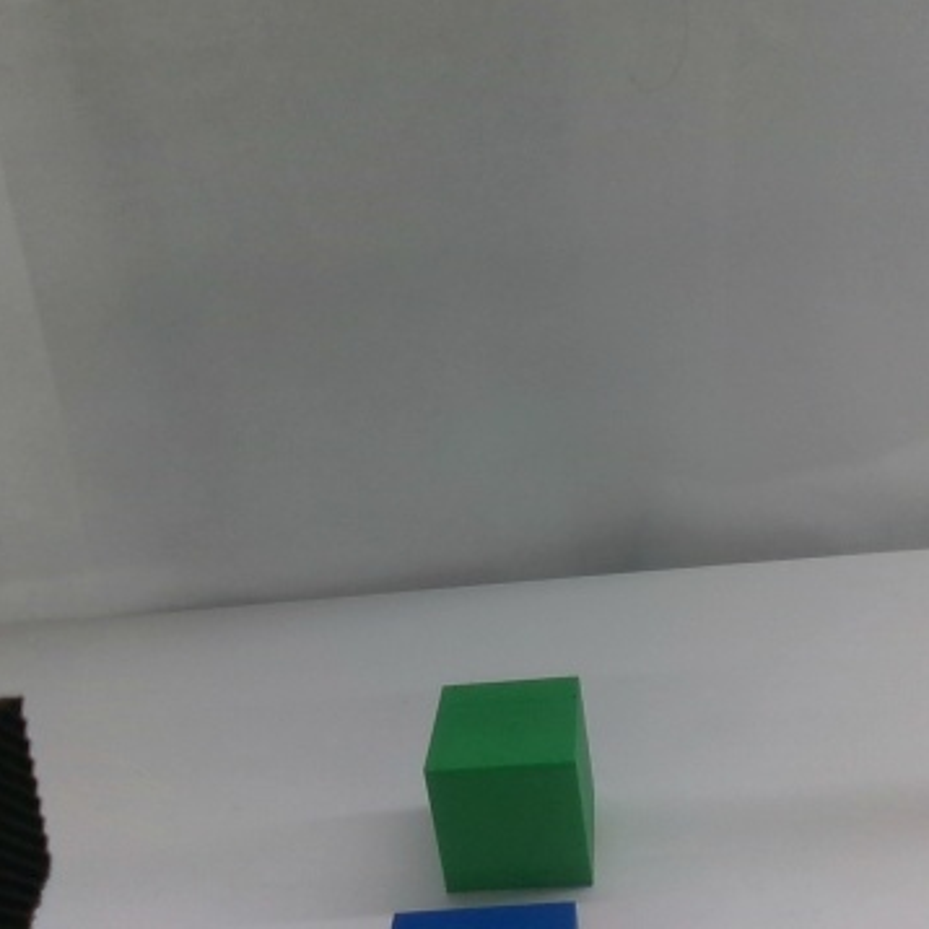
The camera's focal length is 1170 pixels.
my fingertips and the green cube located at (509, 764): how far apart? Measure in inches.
about 10.2in
